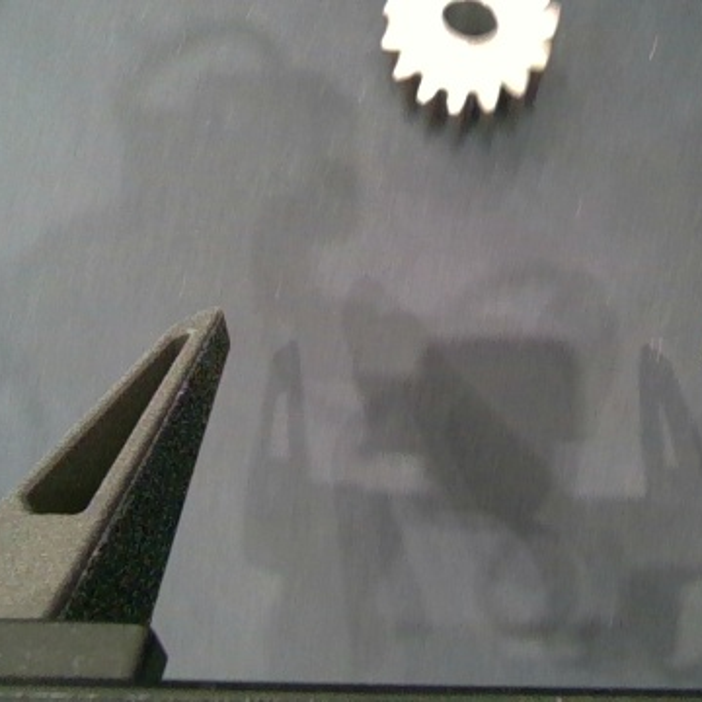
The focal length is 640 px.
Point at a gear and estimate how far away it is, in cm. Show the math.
Position in the image: (472, 45)
Edges: (396, 58), (546, 58)
Size in the image = 546 - 396 = 150 px
True size ≈ 3.7 cm
Distance from the camera = focal length × true size / size in the image = 640 × 3.7 / 150 = 15.8 cm
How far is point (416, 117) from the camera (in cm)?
18.0
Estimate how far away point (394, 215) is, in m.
0.18
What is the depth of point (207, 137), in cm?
18.1
